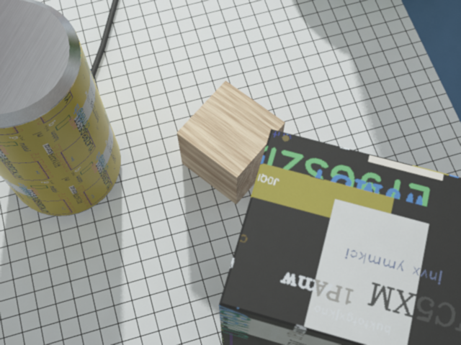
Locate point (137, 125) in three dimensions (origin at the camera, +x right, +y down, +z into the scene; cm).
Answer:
(-5.7, -2.9, 40.6)

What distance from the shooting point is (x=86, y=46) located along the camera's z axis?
1.405ft

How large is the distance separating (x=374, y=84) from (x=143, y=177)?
157mm

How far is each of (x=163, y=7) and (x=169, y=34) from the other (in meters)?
0.022

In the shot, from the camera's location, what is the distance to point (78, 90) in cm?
29.1

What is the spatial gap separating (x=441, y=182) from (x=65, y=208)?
0.718 ft

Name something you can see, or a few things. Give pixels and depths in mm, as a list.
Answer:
- block (227, 141): 355 mm

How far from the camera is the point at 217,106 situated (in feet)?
1.193

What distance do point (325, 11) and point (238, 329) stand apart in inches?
10.46

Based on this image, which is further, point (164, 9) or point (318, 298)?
point (164, 9)

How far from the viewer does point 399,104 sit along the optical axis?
412 millimetres

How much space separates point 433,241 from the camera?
215 millimetres

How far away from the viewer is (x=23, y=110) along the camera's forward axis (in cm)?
27.3

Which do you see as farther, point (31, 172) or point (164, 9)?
point (164, 9)

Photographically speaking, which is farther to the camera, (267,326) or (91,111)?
(91,111)

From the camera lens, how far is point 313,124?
0.406 meters

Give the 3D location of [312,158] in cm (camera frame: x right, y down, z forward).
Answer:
(2.8, -0.5, 22.7)

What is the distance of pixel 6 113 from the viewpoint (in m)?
0.272
